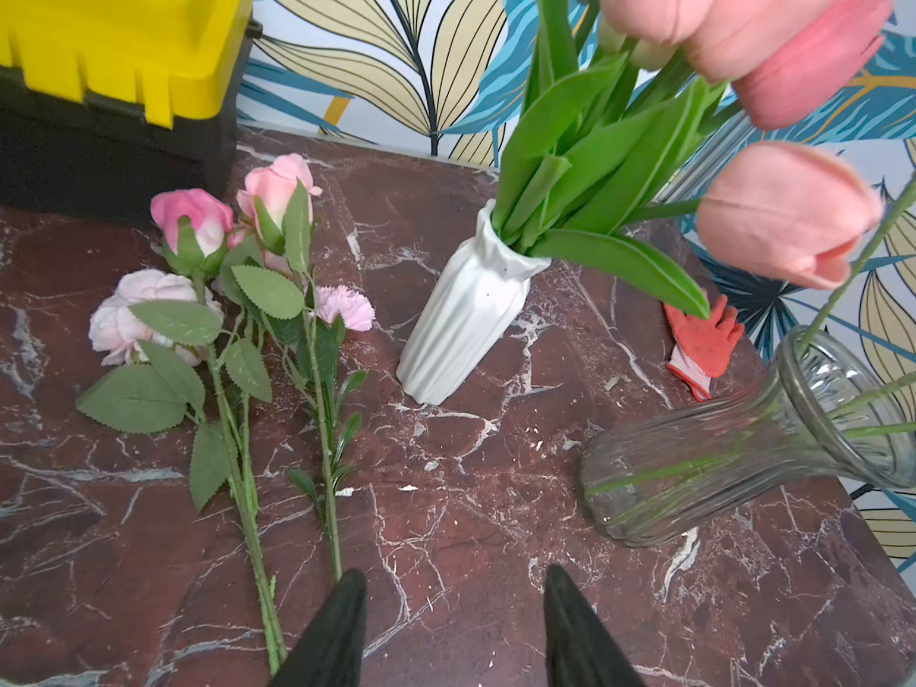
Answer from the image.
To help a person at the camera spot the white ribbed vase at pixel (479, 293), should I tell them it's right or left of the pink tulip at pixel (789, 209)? left
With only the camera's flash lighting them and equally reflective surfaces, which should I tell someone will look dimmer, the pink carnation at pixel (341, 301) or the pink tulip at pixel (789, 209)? the pink carnation
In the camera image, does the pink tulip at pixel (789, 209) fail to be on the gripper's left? yes
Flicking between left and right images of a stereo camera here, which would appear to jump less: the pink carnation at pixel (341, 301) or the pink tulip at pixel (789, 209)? the pink carnation
